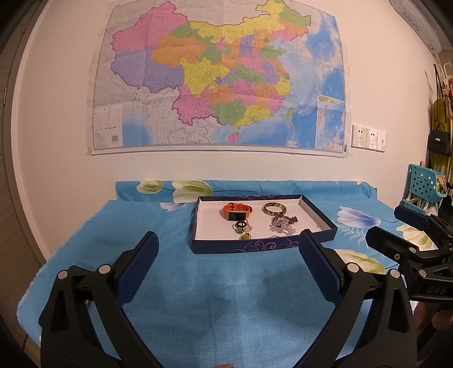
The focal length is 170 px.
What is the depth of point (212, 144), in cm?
50.3
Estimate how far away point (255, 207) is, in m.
0.45
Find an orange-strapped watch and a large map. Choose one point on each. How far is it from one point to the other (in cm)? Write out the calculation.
Orange-strapped watch: pixel (233, 211), depth ≈ 38.9 cm
Large map: pixel (189, 73), depth ≈ 43.0 cm
Difference across the image ≈ 40.4 cm
Depth difference = 43.0 − 38.9 = 4.1 cm
Distance = √(difference across the image² + depth difference²) = √(40.4² + 4.1²) = 40.6 cm
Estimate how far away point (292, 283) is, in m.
0.22
